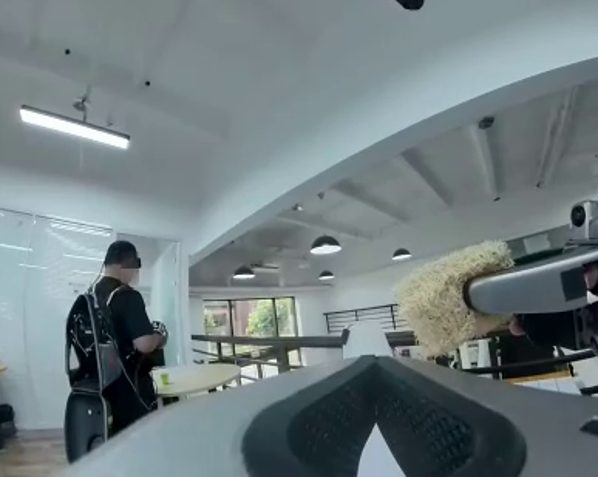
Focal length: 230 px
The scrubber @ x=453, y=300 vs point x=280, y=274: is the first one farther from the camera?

No

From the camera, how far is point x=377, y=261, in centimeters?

731.6 centimeters

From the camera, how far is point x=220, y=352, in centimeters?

282.8 centimeters

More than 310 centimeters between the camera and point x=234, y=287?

Yes

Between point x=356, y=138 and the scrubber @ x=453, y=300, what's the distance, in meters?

1.591 meters

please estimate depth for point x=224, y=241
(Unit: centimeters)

308.4 centimeters

